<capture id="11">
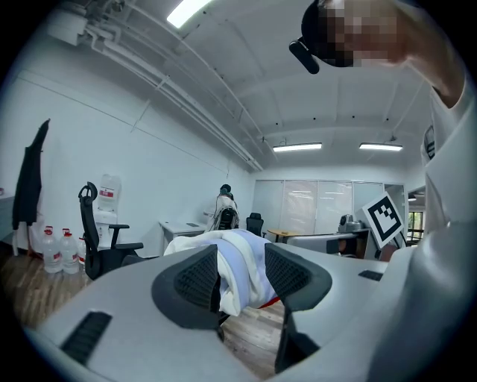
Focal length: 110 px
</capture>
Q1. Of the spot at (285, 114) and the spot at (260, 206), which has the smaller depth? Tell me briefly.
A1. That's the spot at (285, 114).

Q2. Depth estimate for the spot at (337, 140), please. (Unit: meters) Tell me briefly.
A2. Looks like 2.63 meters.

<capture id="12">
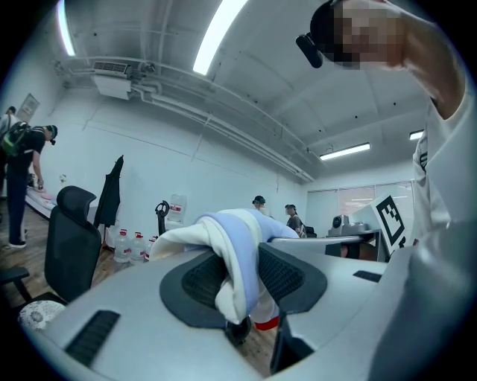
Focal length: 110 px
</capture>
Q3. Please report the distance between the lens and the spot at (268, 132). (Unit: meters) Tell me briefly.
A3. Somewhere near 3.00 meters.

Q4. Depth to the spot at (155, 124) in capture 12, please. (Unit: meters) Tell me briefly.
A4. 1.72 meters, roughly.

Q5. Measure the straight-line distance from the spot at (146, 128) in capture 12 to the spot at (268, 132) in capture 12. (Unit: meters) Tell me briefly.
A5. About 3.00 meters.

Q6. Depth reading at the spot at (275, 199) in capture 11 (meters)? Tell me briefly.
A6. It's about 3.52 meters away.

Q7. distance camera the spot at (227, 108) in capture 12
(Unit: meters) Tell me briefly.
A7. The camera is 2.35 meters from the spot at (227, 108) in capture 12.

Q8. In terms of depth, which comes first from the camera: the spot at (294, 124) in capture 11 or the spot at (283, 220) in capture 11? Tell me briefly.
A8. The spot at (294, 124) in capture 11 is nearer.

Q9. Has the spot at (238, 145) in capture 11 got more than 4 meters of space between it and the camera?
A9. no

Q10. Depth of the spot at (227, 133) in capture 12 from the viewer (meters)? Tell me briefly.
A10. I'd say 2.06 meters.

